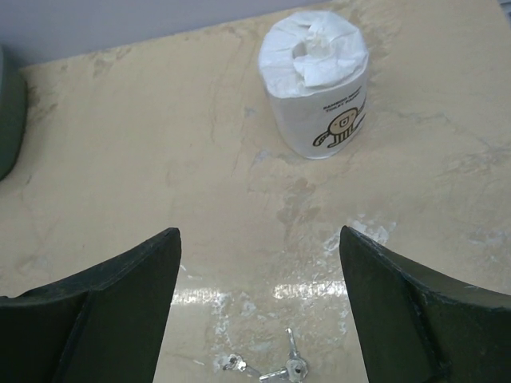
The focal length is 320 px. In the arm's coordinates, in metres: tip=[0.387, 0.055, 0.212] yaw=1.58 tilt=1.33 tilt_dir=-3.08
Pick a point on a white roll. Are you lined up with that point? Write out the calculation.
White roll: at (313, 55)
Spot straight below the gripper: (300, 294)
Gap right in the picture ≈ 0.035 m
Gap up in the picture ≈ 0.189 m
Picture right, in the arm's axes = (cos(yaw), sin(yaw)) = (cos(1.58), sin(1.58)) = (-0.009, 1.000)
Picture up, in the arm's axes = (-sin(yaw), cos(yaw)) = (-1.000, -0.009)
Move = gap right × picture right + gap up × picture up = 0.035 × (-0.009, 1.000) + 0.189 × (-1.000, -0.009) = (-0.189, 0.033) m
New position = tip + move = (0.387, 0.055) + (-0.189, 0.033) = (0.198, 0.088) m
Length of the move = √((-0.189)² + 0.033²) = 0.192 m
Lined up (within 0.02 m)? 0.192 ≥ 0.02, so no
